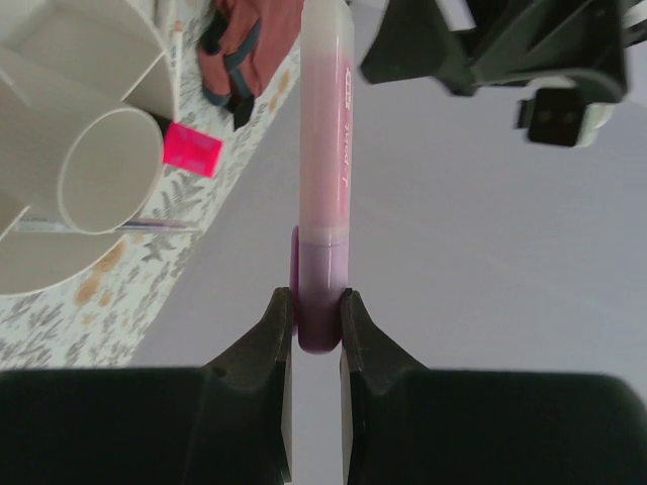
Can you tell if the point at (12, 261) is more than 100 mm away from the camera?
yep

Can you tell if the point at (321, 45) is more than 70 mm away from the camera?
yep

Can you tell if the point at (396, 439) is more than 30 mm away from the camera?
yep

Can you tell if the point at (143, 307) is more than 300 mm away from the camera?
yep

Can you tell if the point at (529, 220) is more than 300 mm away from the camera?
yep

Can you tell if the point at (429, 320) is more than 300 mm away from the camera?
yep

